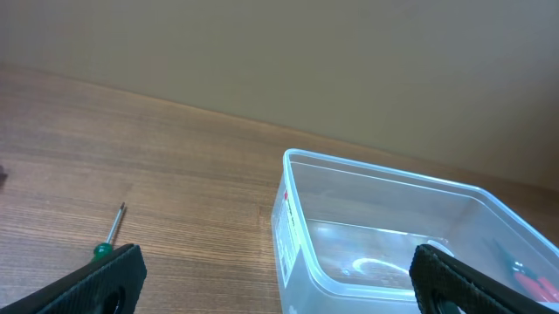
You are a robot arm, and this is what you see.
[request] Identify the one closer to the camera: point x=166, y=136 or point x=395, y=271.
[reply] point x=395, y=271
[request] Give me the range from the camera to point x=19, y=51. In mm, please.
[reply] 502
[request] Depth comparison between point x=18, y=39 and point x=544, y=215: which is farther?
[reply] point x=544, y=215
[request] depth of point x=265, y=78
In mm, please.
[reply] 576
